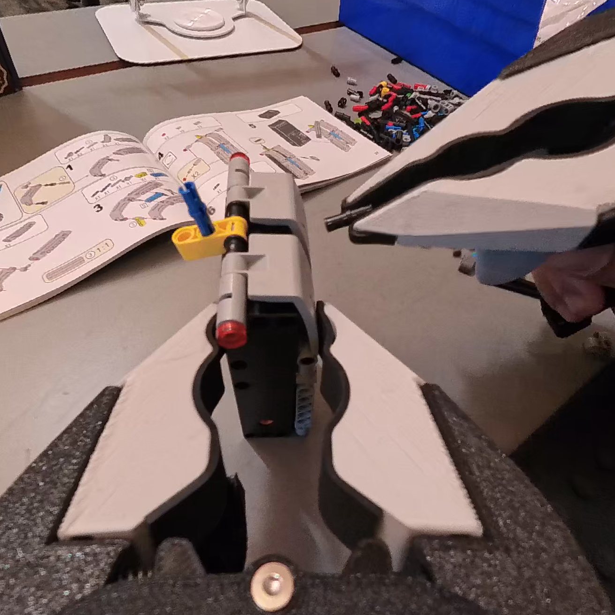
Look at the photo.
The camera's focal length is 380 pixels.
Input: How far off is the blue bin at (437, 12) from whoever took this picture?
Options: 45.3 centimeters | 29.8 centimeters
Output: 45.3 centimeters
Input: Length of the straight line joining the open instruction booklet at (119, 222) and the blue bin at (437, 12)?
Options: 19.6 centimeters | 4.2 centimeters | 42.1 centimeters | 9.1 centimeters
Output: 42.1 centimeters
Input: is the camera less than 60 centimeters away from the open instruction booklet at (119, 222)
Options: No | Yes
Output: Yes
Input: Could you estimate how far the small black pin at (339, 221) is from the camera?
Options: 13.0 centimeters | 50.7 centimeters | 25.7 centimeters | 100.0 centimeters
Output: 13.0 centimeters
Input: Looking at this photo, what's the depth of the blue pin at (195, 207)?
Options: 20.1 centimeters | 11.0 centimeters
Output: 11.0 centimeters
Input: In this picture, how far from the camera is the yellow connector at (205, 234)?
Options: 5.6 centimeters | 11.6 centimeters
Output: 11.6 centimeters
